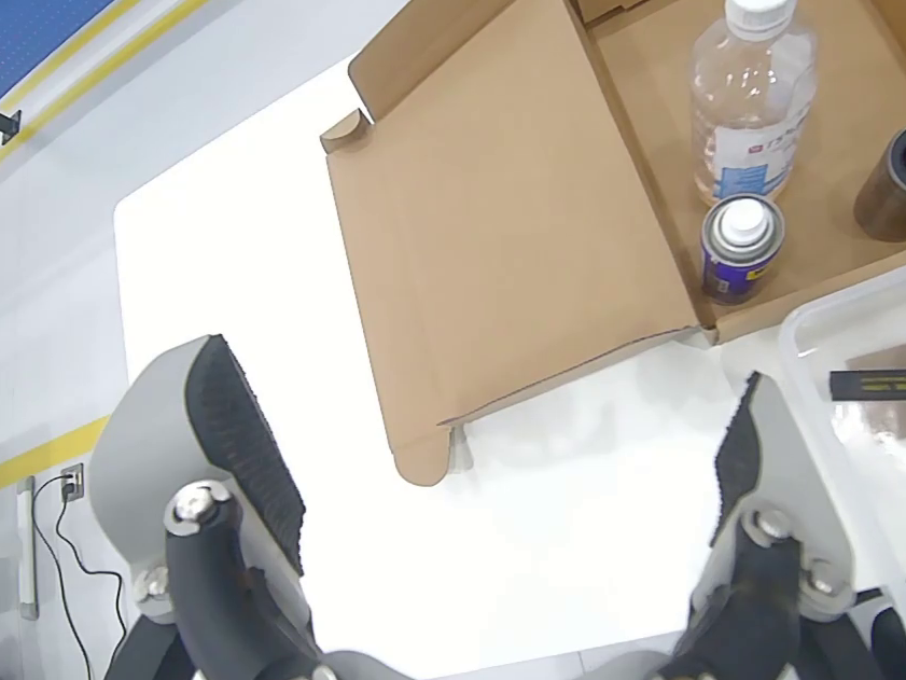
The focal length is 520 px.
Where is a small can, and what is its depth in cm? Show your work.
Position in the image: (742, 233)
Endpoints: (701, 249), (778, 249)
Size in pixels = 778 - 701 = 77 px
Actual size: about 4.1 cm
Distance = focal length * actual size / size in pixels = 520 * 4.1 / 77 = 27.7 cm
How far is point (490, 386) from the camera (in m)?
0.399
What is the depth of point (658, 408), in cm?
38.3
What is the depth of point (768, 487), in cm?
10.1
